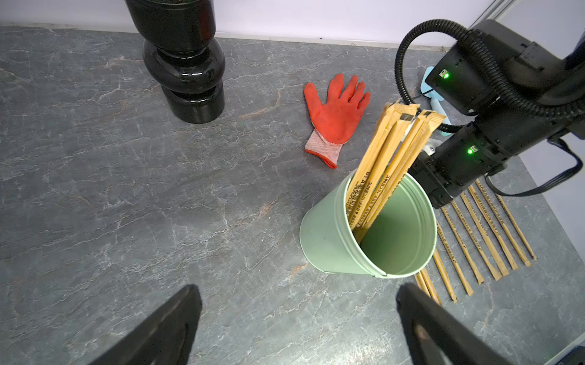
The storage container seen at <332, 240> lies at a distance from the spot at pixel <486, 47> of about 0.22 meters.
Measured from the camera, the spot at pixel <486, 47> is 0.19 meters away.
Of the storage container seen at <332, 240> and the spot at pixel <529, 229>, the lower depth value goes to the storage container seen at <332, 240>.
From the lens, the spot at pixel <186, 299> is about 0.08 meters away.
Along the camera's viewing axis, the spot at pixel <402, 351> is 0.30 meters out.
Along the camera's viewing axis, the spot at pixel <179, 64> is 0.26 meters out.
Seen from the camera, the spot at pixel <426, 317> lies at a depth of 0.08 meters.
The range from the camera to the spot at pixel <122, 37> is 0.38 meters.
